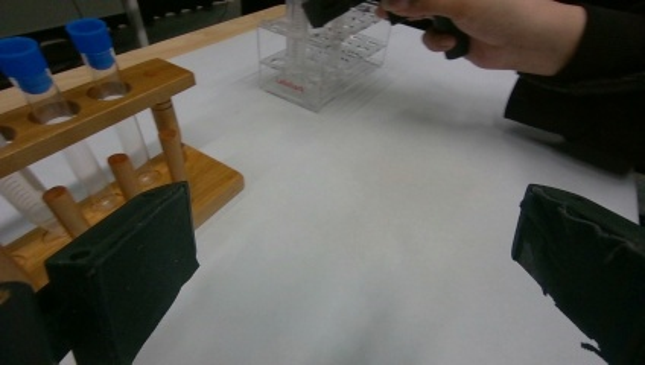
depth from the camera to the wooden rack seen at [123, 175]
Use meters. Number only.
0.167
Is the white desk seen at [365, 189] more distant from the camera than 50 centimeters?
No
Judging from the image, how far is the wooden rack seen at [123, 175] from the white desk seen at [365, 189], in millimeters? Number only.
169
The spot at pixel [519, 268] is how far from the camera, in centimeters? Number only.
22.2
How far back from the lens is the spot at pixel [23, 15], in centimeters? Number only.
128.6
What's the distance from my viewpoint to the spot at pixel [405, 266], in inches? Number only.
8.5
